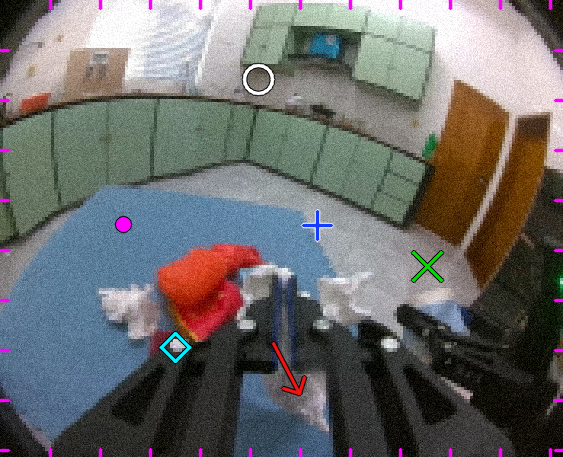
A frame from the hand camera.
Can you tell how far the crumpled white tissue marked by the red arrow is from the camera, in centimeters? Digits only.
10.3
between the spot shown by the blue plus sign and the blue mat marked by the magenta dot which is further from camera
spot shown by the blue plus sign
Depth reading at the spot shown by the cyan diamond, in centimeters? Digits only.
6.3
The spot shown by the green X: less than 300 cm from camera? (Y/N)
Y
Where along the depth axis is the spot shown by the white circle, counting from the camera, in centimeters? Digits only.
264.7
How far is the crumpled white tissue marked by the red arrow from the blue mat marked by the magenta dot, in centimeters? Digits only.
40.4
